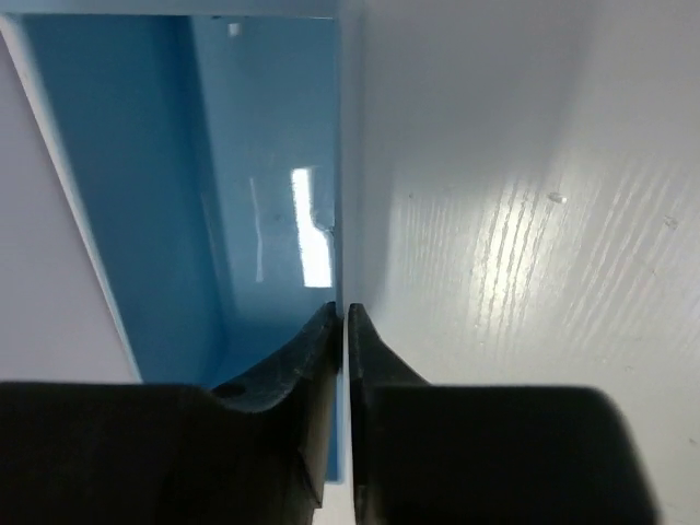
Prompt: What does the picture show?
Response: A dark two-fingered gripper is positioned at the edge of a blue, open, box-like container beside a shiny white surface.

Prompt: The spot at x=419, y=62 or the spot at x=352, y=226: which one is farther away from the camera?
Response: spot at x=352, y=226

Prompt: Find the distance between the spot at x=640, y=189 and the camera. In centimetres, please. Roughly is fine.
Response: 15

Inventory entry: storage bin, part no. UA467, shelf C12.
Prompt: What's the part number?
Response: UA467

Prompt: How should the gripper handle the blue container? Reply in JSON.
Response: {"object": "blue container", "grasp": "pinch the side wall at its rim", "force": "gentle", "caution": "keep it level when lifting"}

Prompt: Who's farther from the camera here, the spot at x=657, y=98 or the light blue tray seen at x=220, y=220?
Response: light blue tray seen at x=220, y=220

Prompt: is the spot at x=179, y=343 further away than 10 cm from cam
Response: yes

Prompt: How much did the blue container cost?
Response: I can't tell the blue container's price from the photo.

